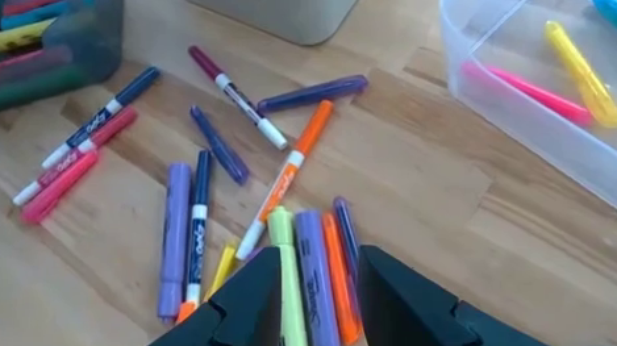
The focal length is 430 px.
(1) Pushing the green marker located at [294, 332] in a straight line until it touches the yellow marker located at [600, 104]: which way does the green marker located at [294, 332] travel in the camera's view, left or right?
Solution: right
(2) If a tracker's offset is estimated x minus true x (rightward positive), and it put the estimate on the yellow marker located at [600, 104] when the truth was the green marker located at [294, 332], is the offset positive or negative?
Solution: positive
